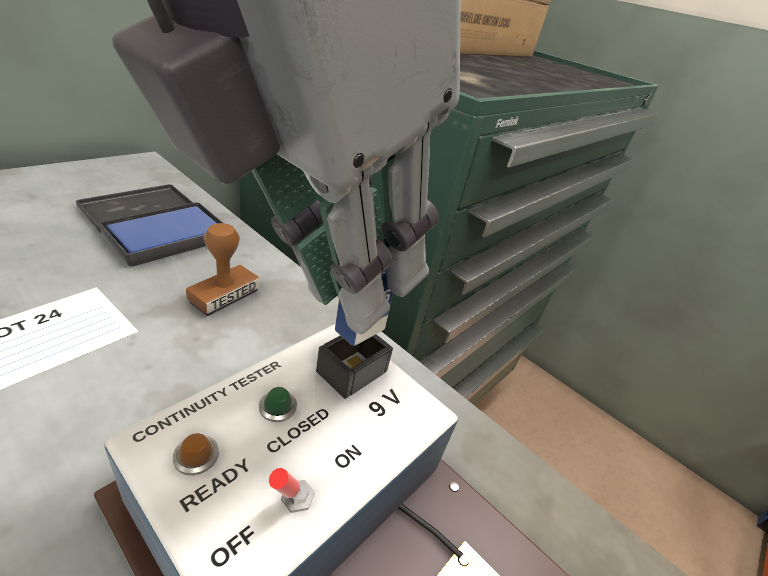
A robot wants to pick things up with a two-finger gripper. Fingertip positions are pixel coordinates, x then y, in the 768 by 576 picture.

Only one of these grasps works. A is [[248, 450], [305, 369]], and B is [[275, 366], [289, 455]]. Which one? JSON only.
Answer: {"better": "B", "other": "blocked"}

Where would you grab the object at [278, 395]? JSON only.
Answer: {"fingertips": [[262, 369], [293, 451]]}

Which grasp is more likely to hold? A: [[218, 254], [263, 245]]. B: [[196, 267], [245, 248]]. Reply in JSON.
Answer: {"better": "B", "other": "finger_hits_object"}

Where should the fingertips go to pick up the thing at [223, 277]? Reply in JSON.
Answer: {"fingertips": [[195, 274], [245, 242]]}

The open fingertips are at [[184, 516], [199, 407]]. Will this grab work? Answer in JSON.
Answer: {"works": true}

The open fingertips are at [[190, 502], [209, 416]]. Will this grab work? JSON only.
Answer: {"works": true}

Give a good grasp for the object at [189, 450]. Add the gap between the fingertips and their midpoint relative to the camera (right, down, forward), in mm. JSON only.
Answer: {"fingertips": [[188, 493], [202, 423]], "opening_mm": 37, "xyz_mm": [-92, 82, 212]}

